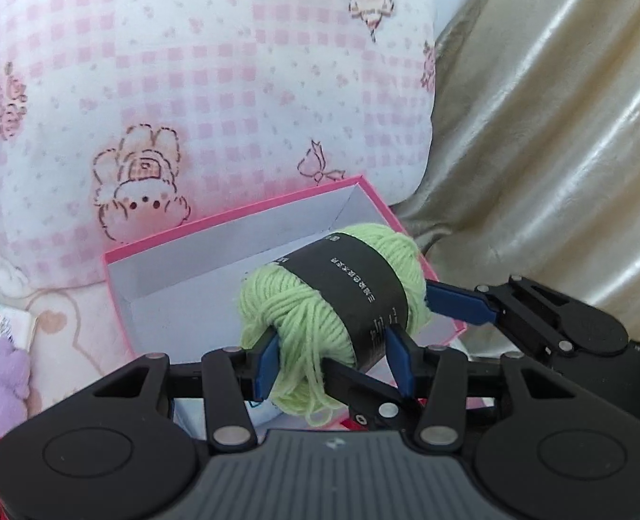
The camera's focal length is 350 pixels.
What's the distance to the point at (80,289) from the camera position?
322 mm
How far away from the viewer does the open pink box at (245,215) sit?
328 mm
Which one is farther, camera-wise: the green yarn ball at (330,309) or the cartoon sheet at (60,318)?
the cartoon sheet
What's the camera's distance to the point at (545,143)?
525 mm
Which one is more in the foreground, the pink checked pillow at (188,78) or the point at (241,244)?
the pink checked pillow at (188,78)
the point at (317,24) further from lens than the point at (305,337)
yes
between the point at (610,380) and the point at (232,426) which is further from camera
the point at (610,380)
